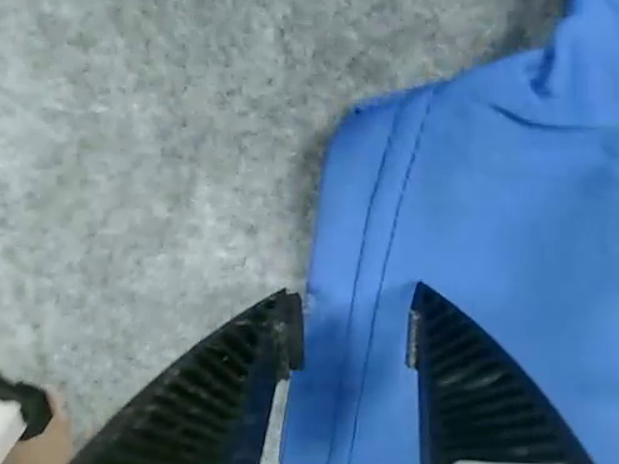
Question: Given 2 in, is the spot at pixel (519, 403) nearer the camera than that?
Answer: no

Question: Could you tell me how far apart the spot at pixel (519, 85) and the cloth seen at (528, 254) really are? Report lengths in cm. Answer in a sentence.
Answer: From the spot at pixel (519, 85) to the cloth seen at (528, 254) it is 4.1 cm.

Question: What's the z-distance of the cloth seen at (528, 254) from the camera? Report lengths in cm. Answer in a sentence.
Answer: Looking through the camera, the cloth seen at (528, 254) is about 13.3 cm away.

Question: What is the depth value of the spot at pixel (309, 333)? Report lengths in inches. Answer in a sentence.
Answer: The camera is separated from the spot at pixel (309, 333) by 5.7 in.

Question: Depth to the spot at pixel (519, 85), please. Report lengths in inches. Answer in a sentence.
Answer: The z-distance from the camera to the spot at pixel (519, 85) is 4.5 in.

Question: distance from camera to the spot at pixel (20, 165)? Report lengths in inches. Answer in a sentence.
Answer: The estimated depth of the spot at pixel (20, 165) from the camera is 5.3 in.

